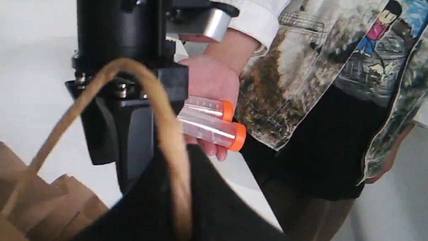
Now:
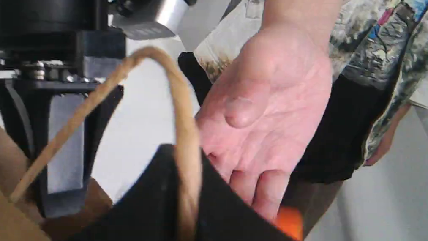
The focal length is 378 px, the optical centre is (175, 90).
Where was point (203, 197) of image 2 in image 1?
on the gripper
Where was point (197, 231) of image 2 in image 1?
on the gripper
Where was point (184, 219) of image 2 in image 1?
on the gripper
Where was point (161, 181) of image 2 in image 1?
on the gripper
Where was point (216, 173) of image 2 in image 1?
on the gripper
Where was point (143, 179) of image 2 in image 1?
on the gripper
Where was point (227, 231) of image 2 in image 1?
on the gripper
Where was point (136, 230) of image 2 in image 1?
on the gripper
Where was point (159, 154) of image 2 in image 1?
on the gripper
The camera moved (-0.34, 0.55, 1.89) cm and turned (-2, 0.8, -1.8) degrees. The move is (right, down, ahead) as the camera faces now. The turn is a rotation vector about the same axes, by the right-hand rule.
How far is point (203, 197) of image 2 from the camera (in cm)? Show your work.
Match in image 1: it moves with the camera, so can't triangulate
Depth ≈ 8.3 cm
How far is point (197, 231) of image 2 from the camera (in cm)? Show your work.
Match in image 1: it moves with the camera, so can't triangulate
Depth ≈ 7.2 cm
